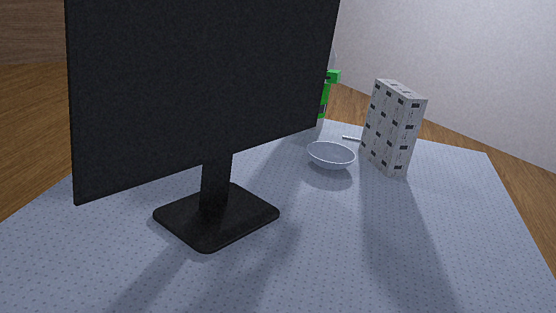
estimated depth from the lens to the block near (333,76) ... 121.8cm
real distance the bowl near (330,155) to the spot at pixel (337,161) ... 3.4cm
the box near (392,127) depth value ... 117.3cm
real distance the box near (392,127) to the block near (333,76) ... 20.8cm
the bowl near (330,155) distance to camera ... 125.8cm
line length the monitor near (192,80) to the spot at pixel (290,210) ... 38.8cm
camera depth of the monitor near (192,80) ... 73.0cm
